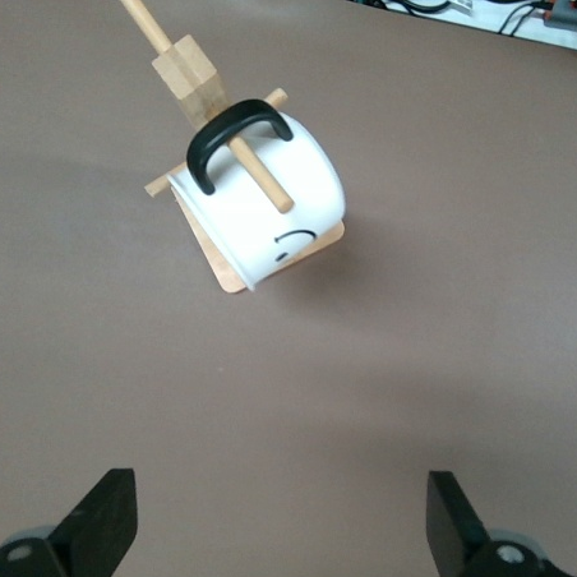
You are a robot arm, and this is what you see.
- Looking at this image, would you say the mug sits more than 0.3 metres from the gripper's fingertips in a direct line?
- No
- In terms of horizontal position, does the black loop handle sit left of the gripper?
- Yes
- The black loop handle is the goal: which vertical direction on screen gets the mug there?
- Up
